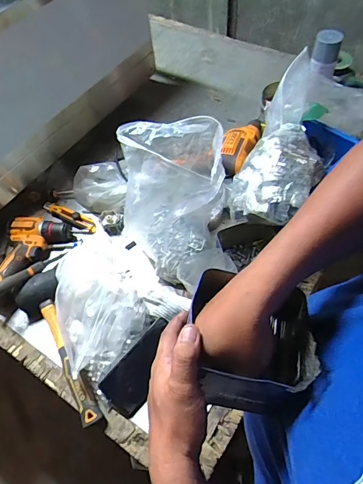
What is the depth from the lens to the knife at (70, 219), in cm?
91.2
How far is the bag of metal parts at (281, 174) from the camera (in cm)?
75.0
